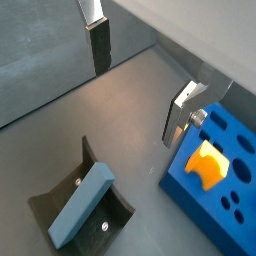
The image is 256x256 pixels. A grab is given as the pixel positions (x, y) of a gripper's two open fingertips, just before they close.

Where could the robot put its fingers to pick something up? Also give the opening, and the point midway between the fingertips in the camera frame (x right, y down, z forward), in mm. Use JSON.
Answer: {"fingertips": [[193, 144], [215, 195]], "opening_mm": 77, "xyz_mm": [144, 56, 283]}

